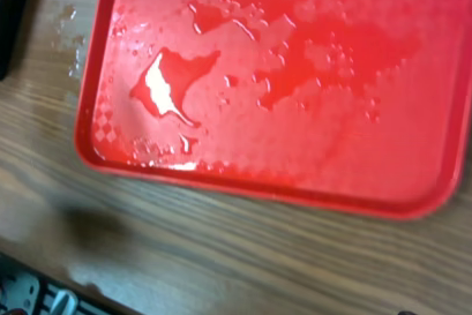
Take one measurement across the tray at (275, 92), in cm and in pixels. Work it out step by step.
Physical span ≈ 41.0 cm
Edges: (89, 48), (470, 106)
Span in pixels = √((470 - 89)² + (106 - 48)²) = 385 px
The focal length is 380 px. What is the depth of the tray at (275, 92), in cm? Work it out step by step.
Distance from the camera = focal length · physical span / span in pixels = 380 · 41.0 / 385 = 40.5 cm
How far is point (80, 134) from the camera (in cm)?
45.5
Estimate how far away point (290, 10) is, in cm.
38.6
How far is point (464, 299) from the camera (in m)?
0.316
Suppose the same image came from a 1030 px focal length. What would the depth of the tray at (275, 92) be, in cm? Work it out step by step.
Distance from the camera = focal length · physical span / span in pixels = 1030 · 41.0 / 385 = 109.7 cm
